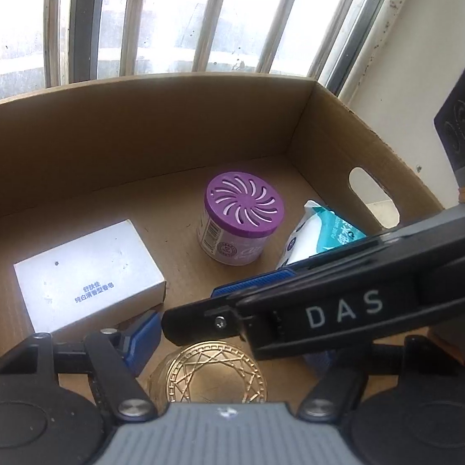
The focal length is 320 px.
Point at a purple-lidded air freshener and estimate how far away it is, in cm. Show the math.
Location: (243, 214)
Opposite edges: (204, 211), (277, 228)
Apparent span = sqrt((277 - 204)**2 + (228 - 211)**2) = 75 px
Real span ~ 5.2 cm
Distance from the camera = focal length * real span / apparent span = 320 * 5.2 / 75 = 22.2 cm
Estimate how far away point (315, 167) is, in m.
0.34
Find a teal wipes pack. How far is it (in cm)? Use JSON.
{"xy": [325, 235], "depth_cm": 22.7}
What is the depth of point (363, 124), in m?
0.28
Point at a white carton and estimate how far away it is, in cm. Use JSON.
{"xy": [87, 272], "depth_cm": 18.3}
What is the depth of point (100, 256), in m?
0.19
